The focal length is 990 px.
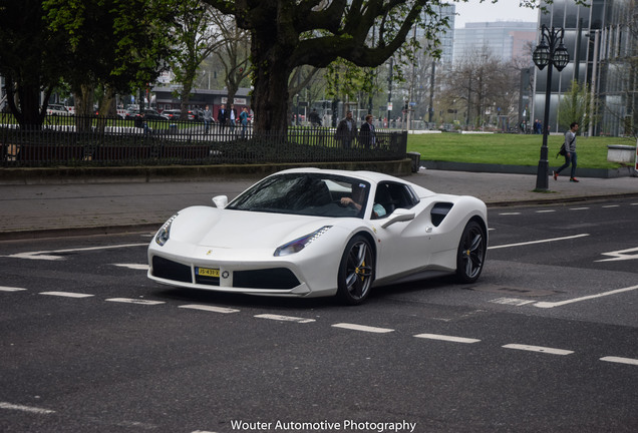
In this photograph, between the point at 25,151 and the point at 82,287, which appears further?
the point at 25,151

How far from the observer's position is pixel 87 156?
23859 mm

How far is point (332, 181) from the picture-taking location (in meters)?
10.2

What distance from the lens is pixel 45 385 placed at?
5840mm

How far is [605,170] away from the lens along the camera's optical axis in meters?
38.2

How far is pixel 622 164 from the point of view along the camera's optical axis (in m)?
42.8

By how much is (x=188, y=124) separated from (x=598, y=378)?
2113 cm

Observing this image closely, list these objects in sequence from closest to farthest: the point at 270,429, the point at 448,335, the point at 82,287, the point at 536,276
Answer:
the point at 270,429, the point at 448,335, the point at 82,287, the point at 536,276

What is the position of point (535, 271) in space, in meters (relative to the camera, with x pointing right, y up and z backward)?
(2.77, -0.70, -12.70)

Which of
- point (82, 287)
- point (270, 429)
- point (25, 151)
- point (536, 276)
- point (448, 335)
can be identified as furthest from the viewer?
point (25, 151)

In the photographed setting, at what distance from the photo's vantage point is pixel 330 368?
6.61 meters

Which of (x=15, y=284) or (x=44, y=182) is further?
(x=44, y=182)

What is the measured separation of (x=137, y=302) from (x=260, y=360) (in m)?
2.64

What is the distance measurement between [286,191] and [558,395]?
463cm

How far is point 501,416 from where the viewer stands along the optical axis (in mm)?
5547

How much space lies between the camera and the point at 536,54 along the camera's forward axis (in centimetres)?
2988

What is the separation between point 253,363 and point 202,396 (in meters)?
1.00

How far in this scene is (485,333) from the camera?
8211 mm

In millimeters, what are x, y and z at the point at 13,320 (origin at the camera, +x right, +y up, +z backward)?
(-2462, -837, -7973)

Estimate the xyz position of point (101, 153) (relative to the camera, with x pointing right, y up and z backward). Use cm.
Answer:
(-531, 153, -2419)

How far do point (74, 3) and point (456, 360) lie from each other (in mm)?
21468

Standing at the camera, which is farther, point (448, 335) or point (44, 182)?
point (44, 182)

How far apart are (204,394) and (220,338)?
175cm
